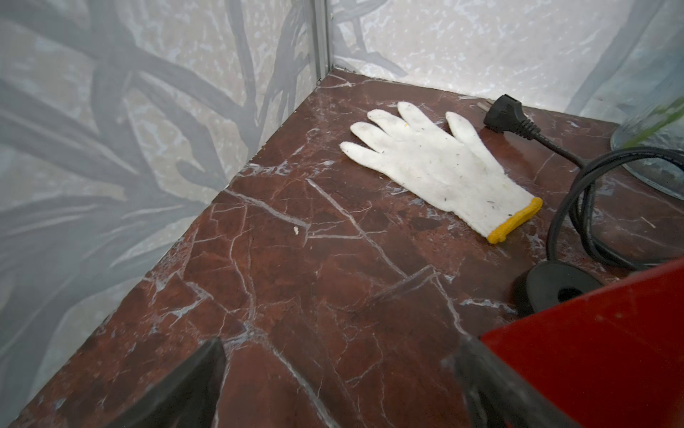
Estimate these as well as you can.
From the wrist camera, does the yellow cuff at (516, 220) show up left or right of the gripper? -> Hmm, right.
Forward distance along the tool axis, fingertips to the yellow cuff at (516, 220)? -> 12.3 cm forward.
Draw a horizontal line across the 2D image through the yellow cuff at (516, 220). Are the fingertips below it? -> Yes.
